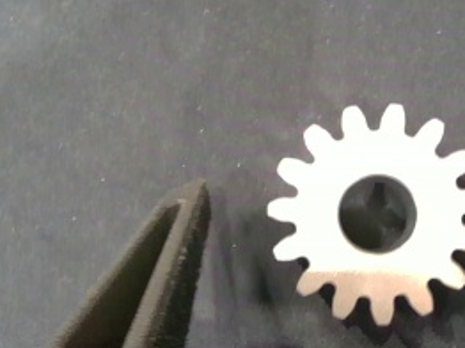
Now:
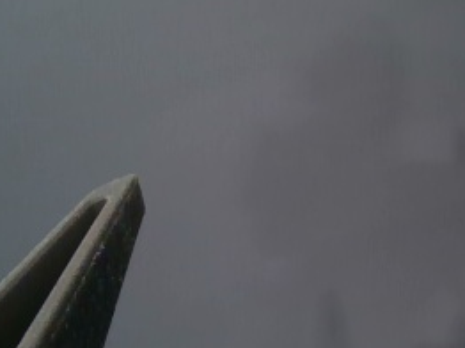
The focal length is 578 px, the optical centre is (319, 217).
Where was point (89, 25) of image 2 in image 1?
out of view
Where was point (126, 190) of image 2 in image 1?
on the gripper
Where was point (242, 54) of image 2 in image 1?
out of view
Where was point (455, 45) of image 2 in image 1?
out of view
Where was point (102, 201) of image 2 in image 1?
on the gripper
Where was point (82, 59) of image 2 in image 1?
out of view
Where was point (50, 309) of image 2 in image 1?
on the gripper
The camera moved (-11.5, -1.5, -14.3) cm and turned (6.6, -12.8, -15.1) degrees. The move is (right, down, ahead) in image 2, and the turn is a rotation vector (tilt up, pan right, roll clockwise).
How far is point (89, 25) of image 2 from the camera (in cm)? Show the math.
Match in image 1: out of view, so can't triangulate
Depth ≈ 37.1 cm
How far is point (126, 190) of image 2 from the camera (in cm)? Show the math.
Match in image 1: it moves with the camera, so can't triangulate
Depth ≈ 11.6 cm
